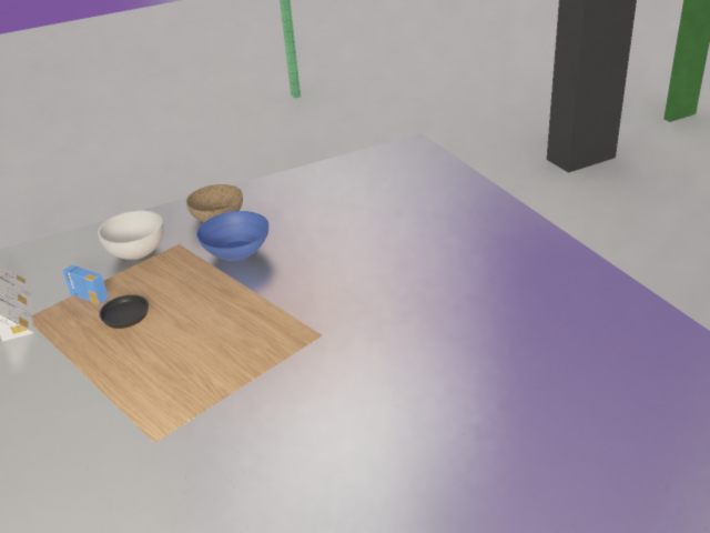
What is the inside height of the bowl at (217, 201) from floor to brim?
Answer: approx. 0.029 metres
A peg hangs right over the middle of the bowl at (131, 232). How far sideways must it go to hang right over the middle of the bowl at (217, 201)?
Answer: approx. 0.136 metres
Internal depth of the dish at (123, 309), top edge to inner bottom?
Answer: approx. 0.007 metres
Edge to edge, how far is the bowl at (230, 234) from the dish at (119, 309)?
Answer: approx. 0.104 metres
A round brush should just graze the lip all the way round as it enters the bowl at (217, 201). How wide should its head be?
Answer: approx. 0.080 metres
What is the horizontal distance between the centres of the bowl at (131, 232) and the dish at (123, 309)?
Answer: approx. 0.147 metres
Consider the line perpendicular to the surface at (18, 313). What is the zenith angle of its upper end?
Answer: approx. 54°
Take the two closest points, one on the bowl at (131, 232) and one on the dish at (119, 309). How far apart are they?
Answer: approx. 0.076 metres
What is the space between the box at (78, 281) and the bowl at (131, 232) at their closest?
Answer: approx. 0.055 metres
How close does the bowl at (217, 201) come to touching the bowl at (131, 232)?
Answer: approx. 0.051 metres
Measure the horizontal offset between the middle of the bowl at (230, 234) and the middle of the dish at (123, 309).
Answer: approx. 0.181 metres
